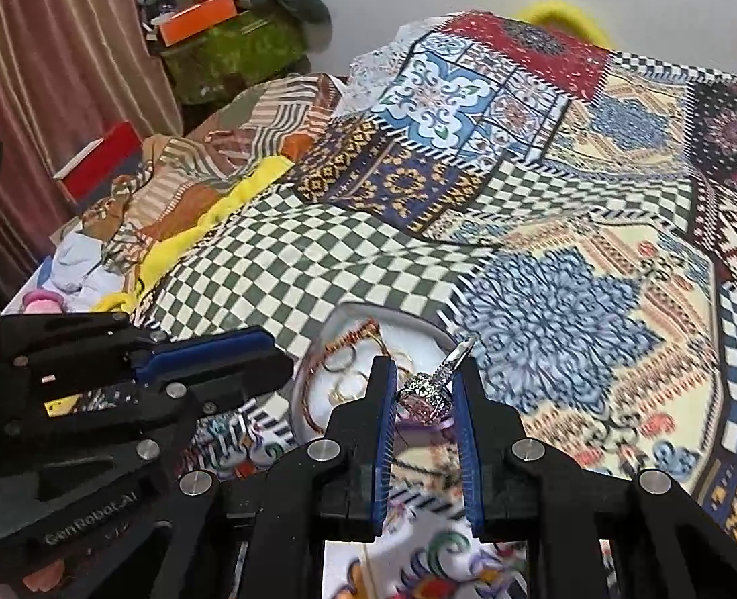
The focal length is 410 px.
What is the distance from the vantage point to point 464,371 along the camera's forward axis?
10.8 cm

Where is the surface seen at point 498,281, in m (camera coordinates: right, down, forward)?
(0.084, -0.011, 0.261)

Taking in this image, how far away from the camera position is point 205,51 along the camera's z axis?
1230 mm

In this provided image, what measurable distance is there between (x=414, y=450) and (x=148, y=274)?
0.393 m

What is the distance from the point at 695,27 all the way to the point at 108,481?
140.0 cm

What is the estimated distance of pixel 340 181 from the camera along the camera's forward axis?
42.1cm

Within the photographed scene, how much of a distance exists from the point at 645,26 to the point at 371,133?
105.4 cm

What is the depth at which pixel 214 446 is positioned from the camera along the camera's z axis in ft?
0.824

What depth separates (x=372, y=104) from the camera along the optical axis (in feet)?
1.575

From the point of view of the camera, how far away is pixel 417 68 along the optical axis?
45.2cm

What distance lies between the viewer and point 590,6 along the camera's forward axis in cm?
85.8

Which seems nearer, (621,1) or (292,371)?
(292,371)

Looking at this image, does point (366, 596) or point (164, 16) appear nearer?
point (366, 596)

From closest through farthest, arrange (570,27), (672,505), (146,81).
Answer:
(672,505) < (570,27) < (146,81)

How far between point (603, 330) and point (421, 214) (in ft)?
0.673

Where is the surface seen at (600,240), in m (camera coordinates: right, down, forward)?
(0.169, -0.042, 0.268)

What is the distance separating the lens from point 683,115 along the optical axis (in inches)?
16.31
